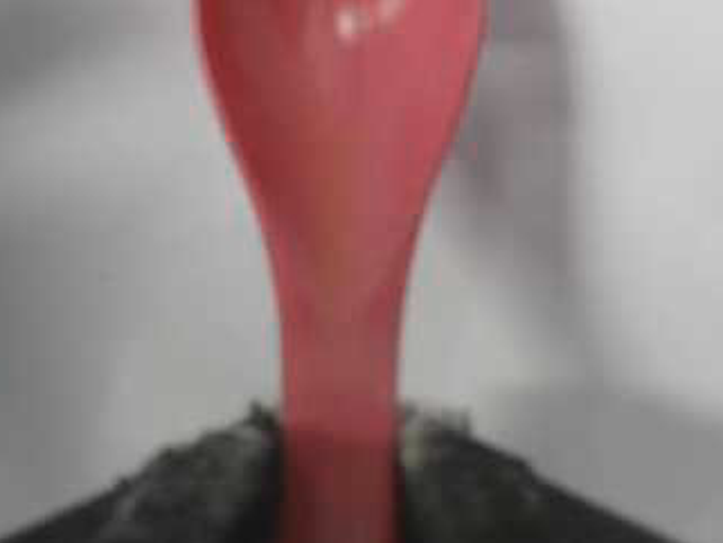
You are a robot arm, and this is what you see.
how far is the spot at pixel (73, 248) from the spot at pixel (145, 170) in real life 1.6 cm.
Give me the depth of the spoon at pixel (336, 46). 17.6 cm.
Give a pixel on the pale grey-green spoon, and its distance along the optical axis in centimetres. No pale grey-green spoon in view, so I can't say.
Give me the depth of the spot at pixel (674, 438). 19.9 cm.
